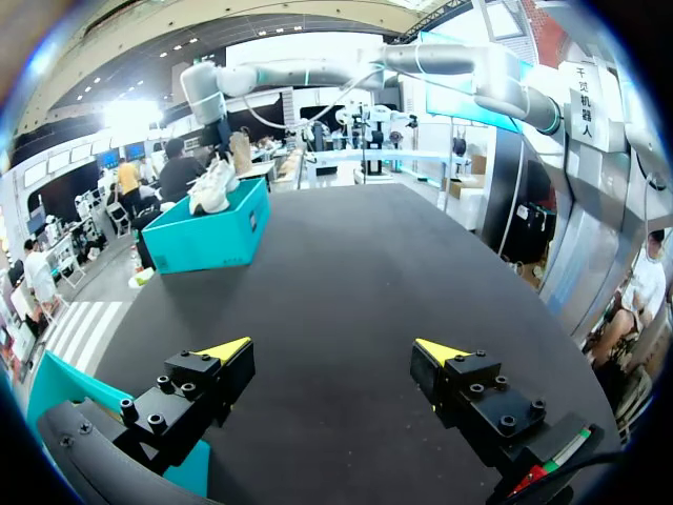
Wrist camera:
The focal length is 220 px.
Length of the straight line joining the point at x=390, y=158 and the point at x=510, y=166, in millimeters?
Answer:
~1320 millimeters
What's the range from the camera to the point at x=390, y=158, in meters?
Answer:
~2.269 meters
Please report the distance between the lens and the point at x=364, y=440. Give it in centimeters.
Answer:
~19.1 centimeters
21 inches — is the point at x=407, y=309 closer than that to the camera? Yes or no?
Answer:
yes
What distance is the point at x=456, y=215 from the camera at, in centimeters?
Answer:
~194.6 centimeters
